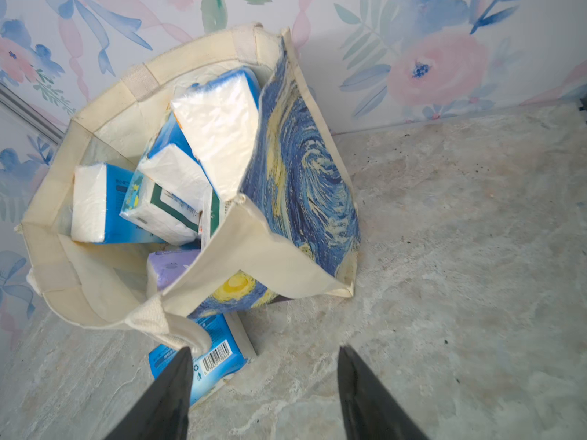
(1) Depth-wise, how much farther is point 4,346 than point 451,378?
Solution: 0.247 m
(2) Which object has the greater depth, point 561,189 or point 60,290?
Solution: point 561,189
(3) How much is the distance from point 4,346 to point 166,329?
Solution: 0.803 m
